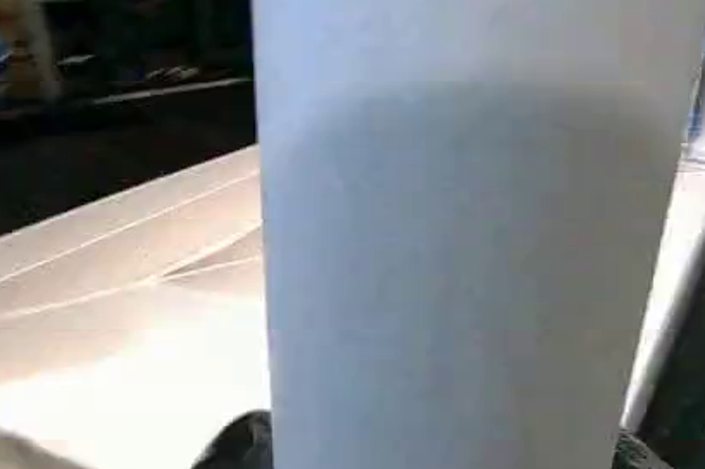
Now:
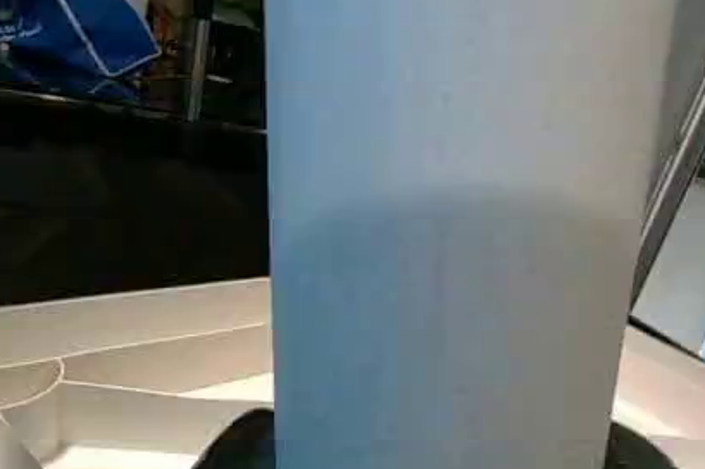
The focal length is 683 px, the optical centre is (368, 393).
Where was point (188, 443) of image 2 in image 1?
[108, 346]
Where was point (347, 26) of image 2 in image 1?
out of view
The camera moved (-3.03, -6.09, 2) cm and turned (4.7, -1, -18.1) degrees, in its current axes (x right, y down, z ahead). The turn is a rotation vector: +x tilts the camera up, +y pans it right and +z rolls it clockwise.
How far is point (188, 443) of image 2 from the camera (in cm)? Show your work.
In image 1: (108, 346)
Lens distortion: small
Corrected for the turn = (108, 346) rotated by (-4.7, 1, 18.1) degrees = (141, 326)
Parallax in y = 326 - 443 = -117 px
Pixels from centre = 326 - 393 = -67 px
Depth = (focal length * move down - pixels from centre * move ahead) / parallax = (683 * (-6.09) - (-67) * 2) / (-117) = (-4159.47 - (-134)) / (-117) = -4025.47 / (-117) = 34.4 cm
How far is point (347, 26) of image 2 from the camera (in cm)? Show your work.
In image 1: out of view, so can't triangulate
Depth by eye ≈ 6.2 cm
